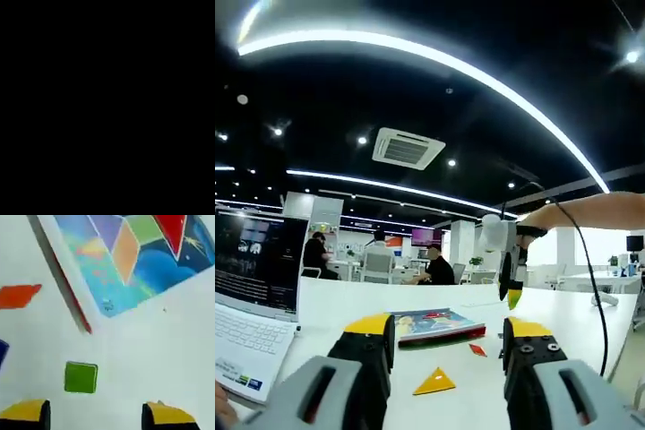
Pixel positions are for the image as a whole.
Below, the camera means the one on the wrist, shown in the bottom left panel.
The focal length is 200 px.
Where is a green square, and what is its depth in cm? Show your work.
Position in the image: (81, 377)
Edge pixels: (64, 376), (97, 379)
Span in pixels = √((97 − 64)² + (379 − 376)²) = 33 px
Physical span ≈ 3.4 cm
Distance = focal length × physical span / span in pixels = 200 × 3.4 / 33 = 20.6 cm
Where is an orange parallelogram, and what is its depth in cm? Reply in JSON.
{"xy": [14, 296], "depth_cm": 18.9}
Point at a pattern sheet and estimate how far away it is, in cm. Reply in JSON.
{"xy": [120, 222], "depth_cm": 18.2}
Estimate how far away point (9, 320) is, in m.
0.19
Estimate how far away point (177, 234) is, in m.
0.19
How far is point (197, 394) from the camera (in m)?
0.21
